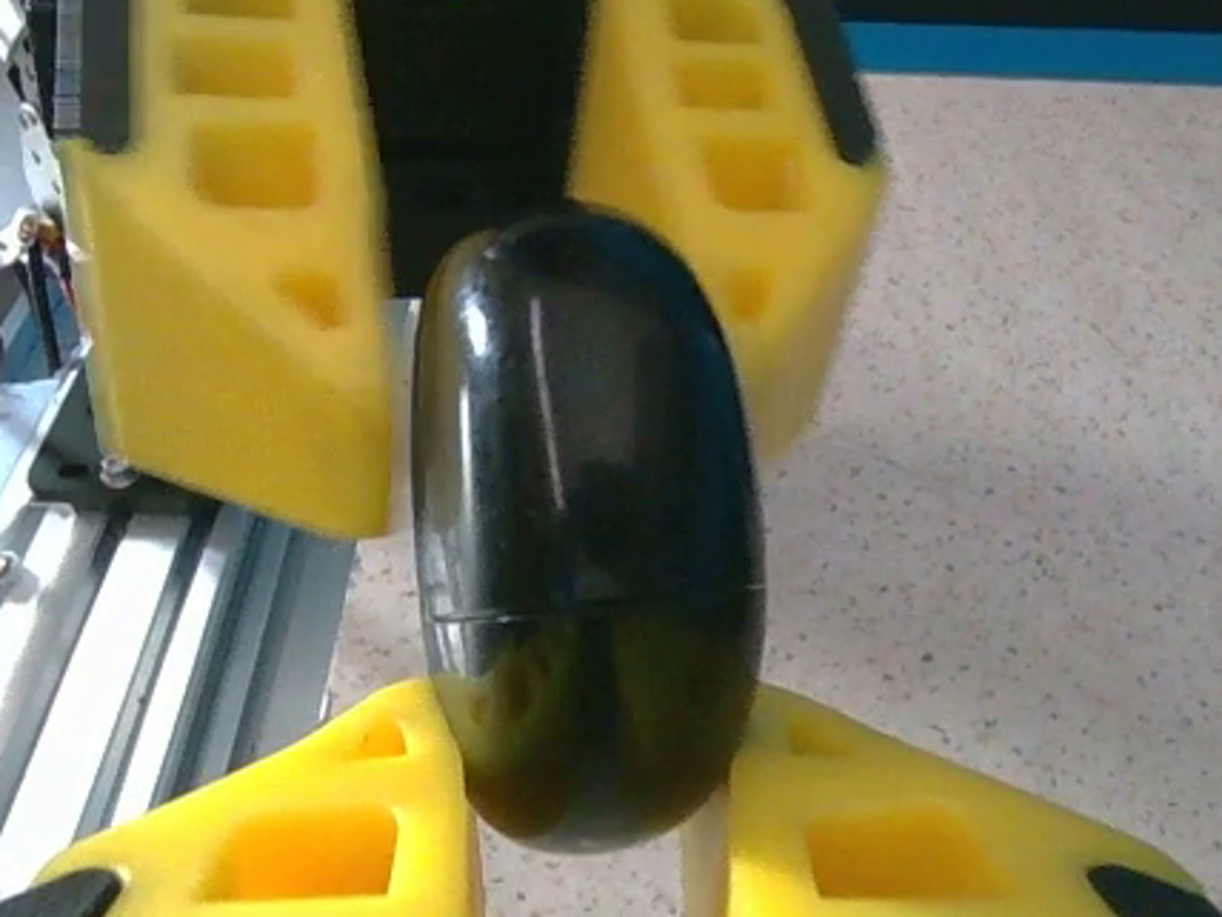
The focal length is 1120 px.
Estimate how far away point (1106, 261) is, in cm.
51.9
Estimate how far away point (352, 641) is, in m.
0.362
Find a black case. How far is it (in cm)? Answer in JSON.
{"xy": [589, 495], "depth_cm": 6.6}
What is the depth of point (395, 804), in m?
0.071
